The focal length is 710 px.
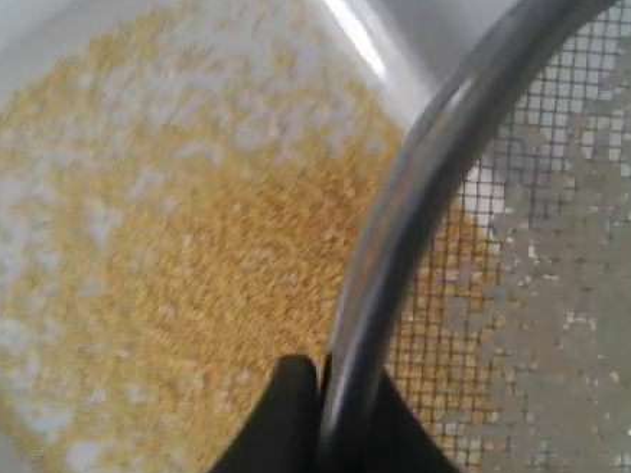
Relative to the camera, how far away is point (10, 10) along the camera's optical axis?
0.229 m

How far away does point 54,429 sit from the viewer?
23.2cm

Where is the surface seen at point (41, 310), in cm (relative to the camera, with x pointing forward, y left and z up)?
(23.1, 8.8, -2.4)

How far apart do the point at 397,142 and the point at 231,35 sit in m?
0.068

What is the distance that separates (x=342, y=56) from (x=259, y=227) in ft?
0.217

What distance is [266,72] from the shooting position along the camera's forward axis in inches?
9.52

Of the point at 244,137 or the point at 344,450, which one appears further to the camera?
the point at 244,137

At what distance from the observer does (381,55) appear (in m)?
0.248

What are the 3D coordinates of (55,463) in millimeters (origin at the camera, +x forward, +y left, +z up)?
(232, 83, -73)

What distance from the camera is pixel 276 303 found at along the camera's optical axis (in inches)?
9.53

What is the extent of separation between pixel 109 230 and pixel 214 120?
50 millimetres

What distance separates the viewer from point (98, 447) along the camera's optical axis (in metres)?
0.234

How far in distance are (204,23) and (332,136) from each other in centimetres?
5.7

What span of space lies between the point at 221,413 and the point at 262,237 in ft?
0.198

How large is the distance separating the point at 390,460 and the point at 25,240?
0.590ft

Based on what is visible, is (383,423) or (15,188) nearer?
(383,423)

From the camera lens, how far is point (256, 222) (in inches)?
9.48

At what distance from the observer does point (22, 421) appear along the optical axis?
0.230 meters

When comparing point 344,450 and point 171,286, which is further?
point 171,286

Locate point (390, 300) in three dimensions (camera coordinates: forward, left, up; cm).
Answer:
(9.0, -1.0, -0.8)

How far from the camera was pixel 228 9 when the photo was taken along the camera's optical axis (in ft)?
0.786
